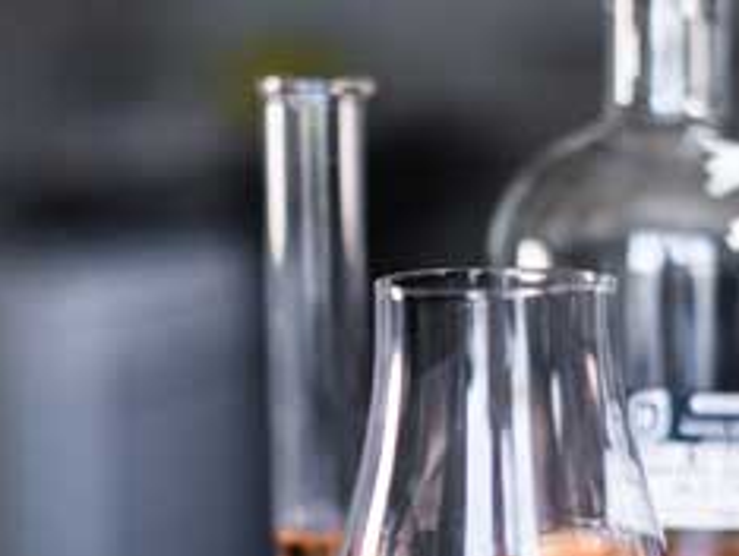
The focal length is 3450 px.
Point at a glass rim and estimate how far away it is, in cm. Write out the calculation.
Position in the image: (494, 282)
Opposite edges: (377, 285), (617, 282)
Apparent size = sqrt((617 - 377)^2 + (285 - 282)^2) = 240 px
Real size: about 4.7 cm
Depth = focal length * real size / apparent size = 3450 * 4.7 / 240 = 67.6 cm
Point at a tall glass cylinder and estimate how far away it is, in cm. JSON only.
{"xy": [314, 418], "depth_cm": 76.3}
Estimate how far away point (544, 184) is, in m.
0.78
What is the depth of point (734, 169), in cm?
76.8
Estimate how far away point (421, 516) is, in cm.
66.8
